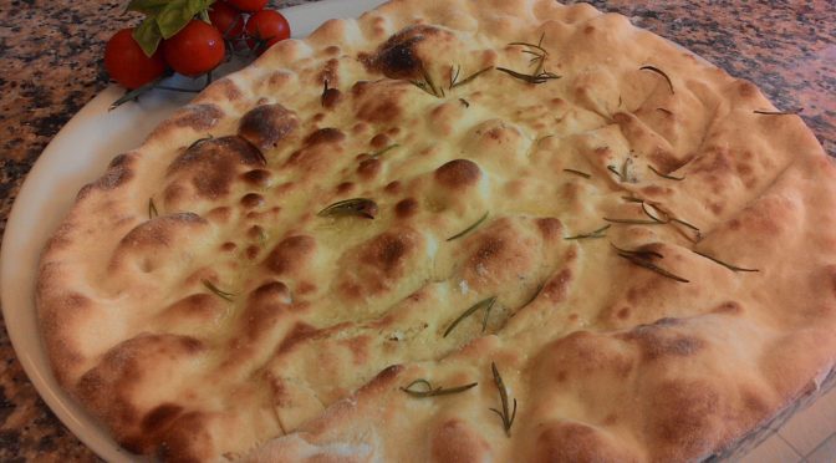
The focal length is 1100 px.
Measured along its longest side, the cherry tomato located at (131, 61) is about 28 mm.
From the cherry tomato located at (131, 61) to the rosemary sprig located at (652, 217) it is 259 mm.
Measured along its longest side, the rosemary sprig located at (652, 217) is about 36 mm.
Looking at the rosemary sprig located at (652, 217) and the cherry tomato located at (131, 61), what sits nearer the lens is the rosemary sprig.
